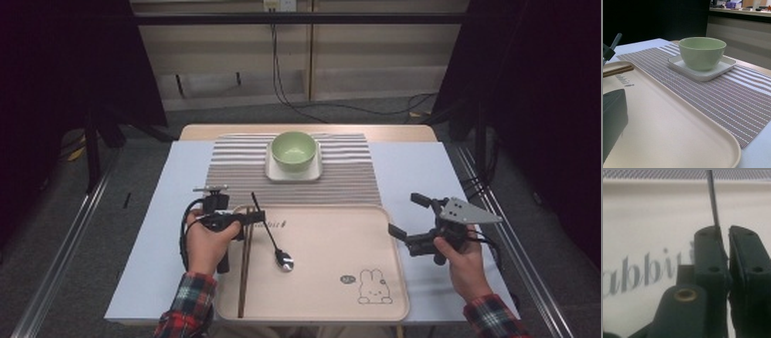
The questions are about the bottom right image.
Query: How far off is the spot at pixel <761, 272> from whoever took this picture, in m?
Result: 0.081 m
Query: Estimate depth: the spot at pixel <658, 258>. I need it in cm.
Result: 16.3 cm
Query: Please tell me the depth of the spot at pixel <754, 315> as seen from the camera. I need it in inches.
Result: 3.2 in
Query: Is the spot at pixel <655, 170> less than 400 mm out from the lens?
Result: Yes
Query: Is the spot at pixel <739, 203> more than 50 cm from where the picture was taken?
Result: No
